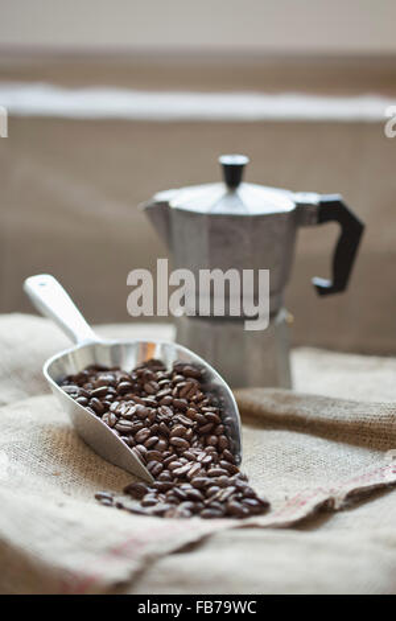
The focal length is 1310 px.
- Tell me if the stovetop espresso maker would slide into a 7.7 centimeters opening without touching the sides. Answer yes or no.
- No
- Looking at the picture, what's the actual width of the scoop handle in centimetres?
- About 1.9 centimeters, judging by the image.
